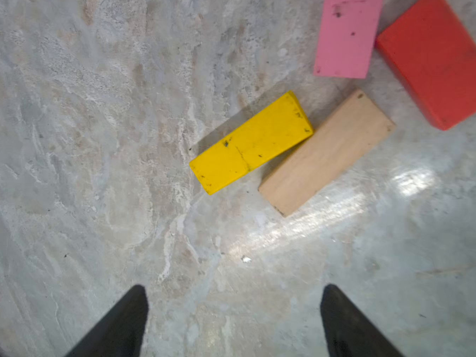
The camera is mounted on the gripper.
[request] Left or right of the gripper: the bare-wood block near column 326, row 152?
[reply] Right for the bare-wood block near column 326, row 152.
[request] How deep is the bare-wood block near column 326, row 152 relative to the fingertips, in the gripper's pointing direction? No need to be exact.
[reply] The bare-wood block near column 326, row 152: 8 cm.
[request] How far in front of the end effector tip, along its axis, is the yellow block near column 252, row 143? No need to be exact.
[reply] 9 cm in the pointing direction.
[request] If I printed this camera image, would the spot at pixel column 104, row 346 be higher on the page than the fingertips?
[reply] No.
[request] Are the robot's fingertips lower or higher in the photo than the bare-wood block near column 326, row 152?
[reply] The robot's fingertips are lower in the photo.
